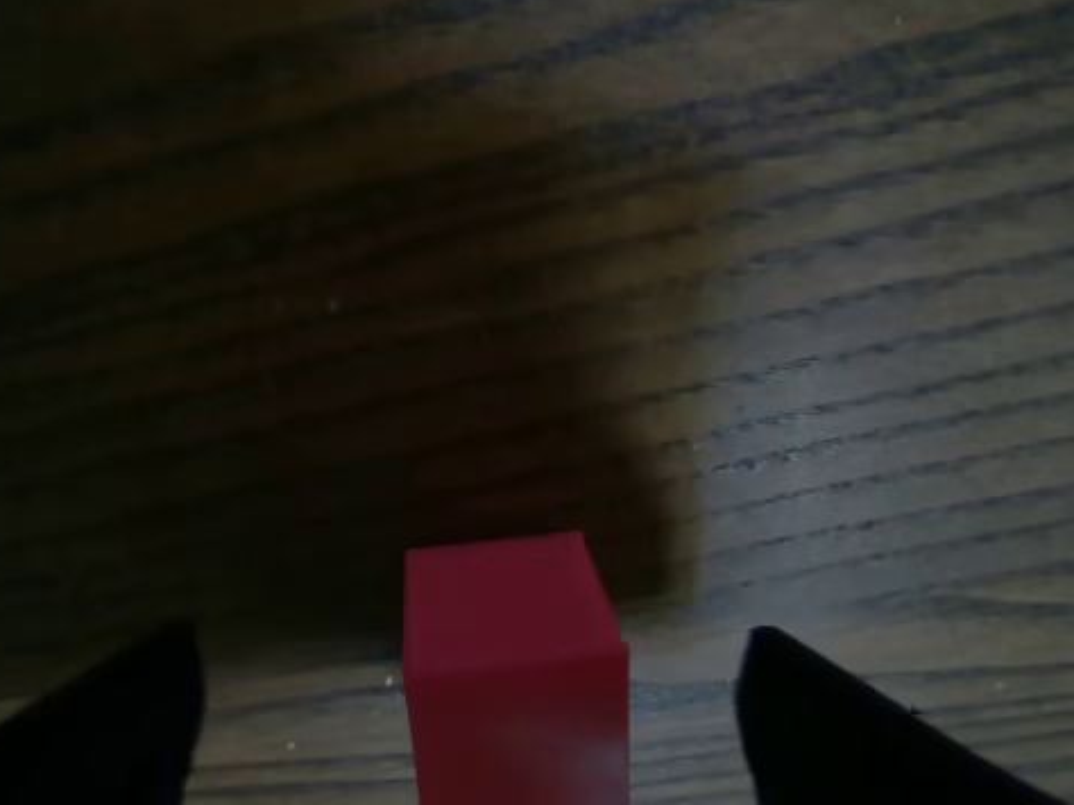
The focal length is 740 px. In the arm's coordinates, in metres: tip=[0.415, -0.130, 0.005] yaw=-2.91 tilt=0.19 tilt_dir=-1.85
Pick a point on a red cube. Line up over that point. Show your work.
Red cube: at (513, 658)
Where the gripper would land: (463, 669)
Offset right in the picture ~ 0.004 m
Offset up in the picture ~ 0.011 m
Picture right, in the arm's axes = (cos(yaw), sin(yaw)) = (cos(-2.91), sin(-2.91)) = (-0.973, -0.230)
Picture up, in the arm's axes = (-sin(yaw), cos(yaw)) = (0.230, -0.973)
Move = offset right * picture right + offset up * picture up = 0.004 * (-0.973, -0.230) + 0.011 * (0.230, -0.973) = (-0.001, -0.012) m
Goal = tip + move = (0.415, -0.130) + (-0.001, -0.012) = (0.414, -0.142) m
Length of the move = sqrt((-0.001)**2 + (-0.012)**2) = 0.012 m
Lined up before the move (within 0.02 m)? 0.012 < 0.02, so yes
